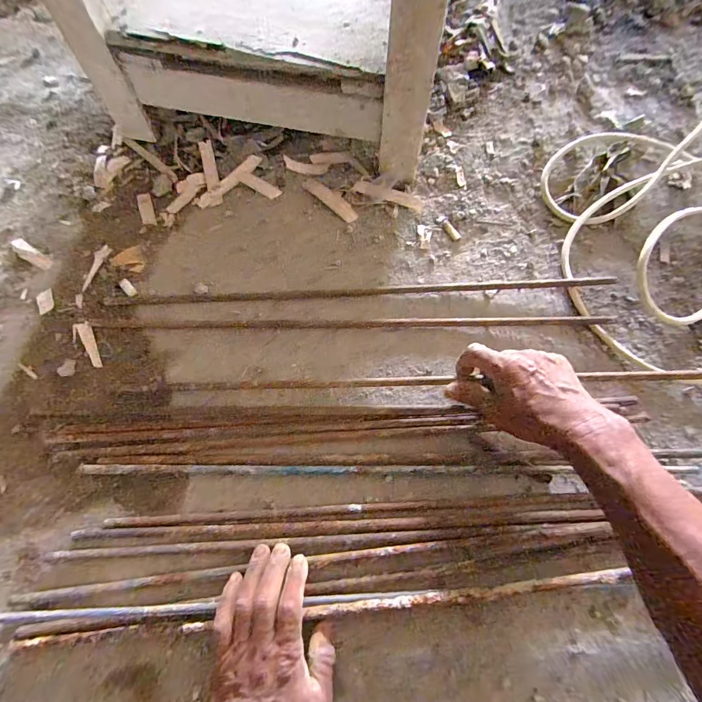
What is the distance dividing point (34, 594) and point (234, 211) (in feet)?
1.62

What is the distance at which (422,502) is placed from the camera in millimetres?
398

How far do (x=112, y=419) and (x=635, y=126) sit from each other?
0.85m

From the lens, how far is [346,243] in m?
0.53

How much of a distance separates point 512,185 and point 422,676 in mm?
604

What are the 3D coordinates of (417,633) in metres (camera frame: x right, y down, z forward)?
(0.063, 0.267, 0.365)

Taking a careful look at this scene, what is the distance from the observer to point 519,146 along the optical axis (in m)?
0.59

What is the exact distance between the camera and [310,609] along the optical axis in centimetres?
36.0

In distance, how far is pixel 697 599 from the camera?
25.3 centimetres

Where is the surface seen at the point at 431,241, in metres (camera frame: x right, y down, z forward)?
(0.110, -0.150, 0.527)

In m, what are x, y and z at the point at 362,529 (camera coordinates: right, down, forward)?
(0.012, 0.183, 0.395)

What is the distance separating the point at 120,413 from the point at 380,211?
0.42 metres

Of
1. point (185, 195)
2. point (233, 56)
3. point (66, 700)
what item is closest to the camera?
point (66, 700)

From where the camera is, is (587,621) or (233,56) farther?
(233,56)

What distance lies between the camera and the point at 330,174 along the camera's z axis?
0.57 m

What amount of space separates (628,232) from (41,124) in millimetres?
903

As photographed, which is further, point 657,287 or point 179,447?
point 657,287

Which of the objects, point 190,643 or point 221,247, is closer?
point 190,643

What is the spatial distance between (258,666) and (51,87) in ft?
2.90

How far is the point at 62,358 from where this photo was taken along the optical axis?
18.68 inches

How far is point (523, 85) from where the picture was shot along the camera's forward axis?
637 mm

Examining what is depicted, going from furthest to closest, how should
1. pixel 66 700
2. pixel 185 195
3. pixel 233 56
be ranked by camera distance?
pixel 185 195 → pixel 233 56 → pixel 66 700

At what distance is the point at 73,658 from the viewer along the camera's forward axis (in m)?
0.36
